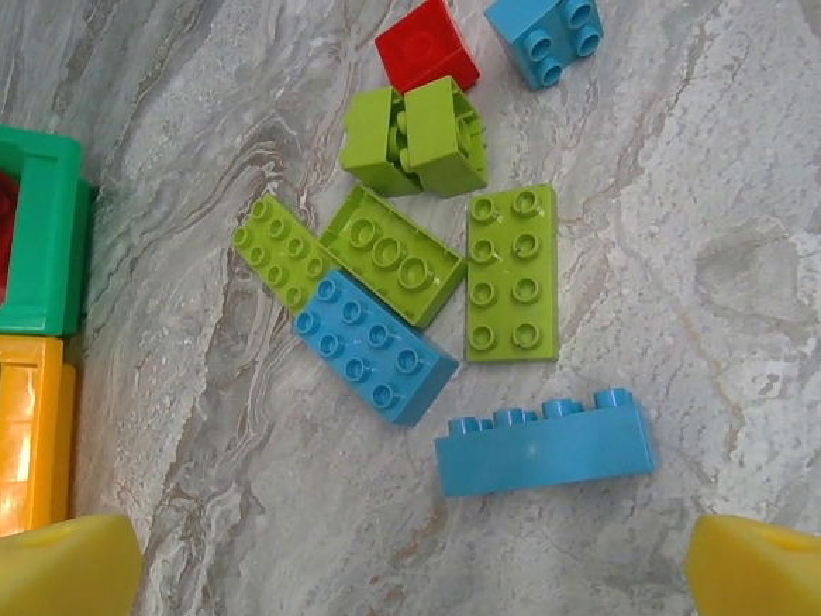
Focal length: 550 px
[request] Estimate the left/right move needed to align the gripper with the small blue brick seen at [544, 34]. Give it in inches. A rough figure will do.
[reply] 2 in right.
[request] Would the hand remain short of the small blue brick seen at [544, 34] following a 3 in forward move along its axis?
[reply] Yes.
[request] Compute the lateral displacement of the green container seen at [44, 295] from the center of the fingertips. Give it in inches. A rough figure will do.
[reply] 8 in left.
[request] does the tool need to go right to center on the lime brick seen at [513, 264]
[reply] Yes.
[request] How far from the camera would you say the green container seen at [44, 295] is, in inches? A rough figure will do.
[reply] 12 in.
[request] How much reach is still needed along the approach axis to get level with the lime brick seen at [513, 264], in inches? A rough figure will do.
[reply] 5 in.
